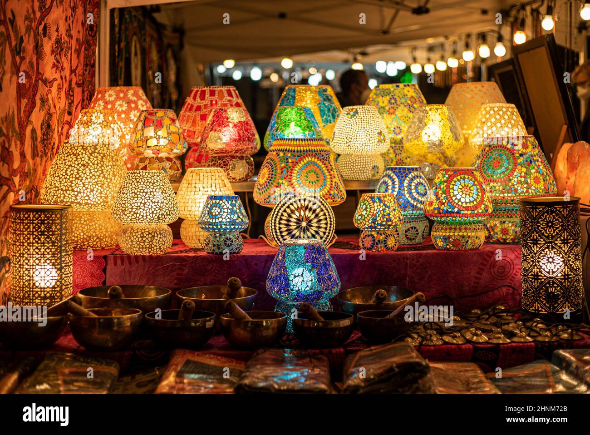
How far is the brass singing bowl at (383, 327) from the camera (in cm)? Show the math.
Edge pixels: (357, 327), (411, 325)
Real size ≈ 21.6 cm
Size in the image = sqrt((411 - 357)^2 + (327 - 325)^2) = 54 px
Focal length ≈ 660 px
Distance from the camera = focal length * real size / size in the image = 660 * 21.6 / 54 = 264.0 cm
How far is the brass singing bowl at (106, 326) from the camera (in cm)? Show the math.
Edge pixels: (69, 327), (141, 327)
Real size ≈ 27.9 cm
Size in the image = 141 - 69 = 72 px
Distance from the camera = focal length * real size / size in the image = 660 * 27.9 / 72 = 255.8 cm
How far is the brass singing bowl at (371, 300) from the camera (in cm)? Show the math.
Edge pixels: (338, 303), (415, 293)
Real size ≈ 35.5 cm
Size in the image = sqrt((415 - 338)^2 + (303 - 293)^2) = 78 px
Distance from the camera = focal length * real size / size in the image = 660 * 35.5 / 78 = 300.4 cm
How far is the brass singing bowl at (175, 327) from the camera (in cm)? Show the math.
Edge pixels: (145, 325), (215, 328)
Real size ≈ 27.9 cm
Size in the image = sqrt((215 - 145)^2 + (328 - 325)^2) = 70 px
Distance from the camera = focal length * real size / size in the image = 660 * 27.9 / 70 = 263.1 cm
